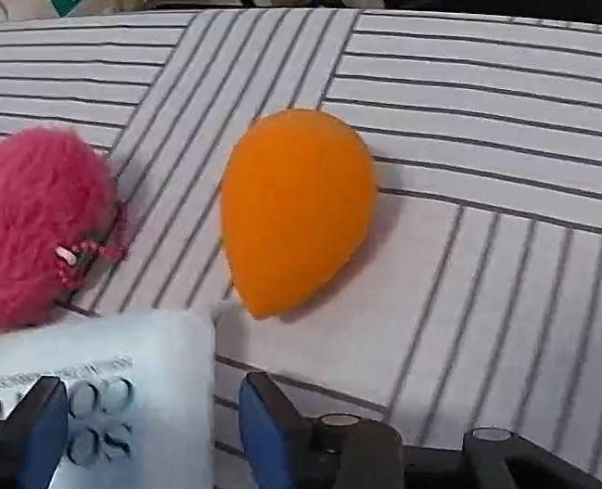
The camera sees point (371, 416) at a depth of 0.15 m.
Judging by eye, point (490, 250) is 0.17 m from the camera.
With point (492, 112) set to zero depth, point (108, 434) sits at -0.04 m.
